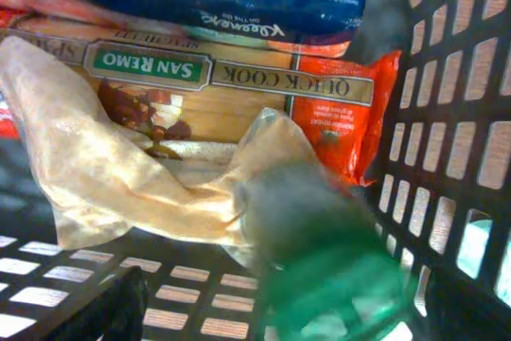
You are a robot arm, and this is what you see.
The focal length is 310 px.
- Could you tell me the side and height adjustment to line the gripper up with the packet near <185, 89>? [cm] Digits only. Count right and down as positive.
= [-6.6, -3.7]
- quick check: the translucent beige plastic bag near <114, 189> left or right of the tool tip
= left
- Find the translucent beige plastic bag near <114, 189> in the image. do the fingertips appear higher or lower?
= lower
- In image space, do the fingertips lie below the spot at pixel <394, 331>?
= no
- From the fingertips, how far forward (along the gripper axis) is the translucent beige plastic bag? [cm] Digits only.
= 8.7
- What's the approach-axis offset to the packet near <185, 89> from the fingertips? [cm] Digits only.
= 12.5
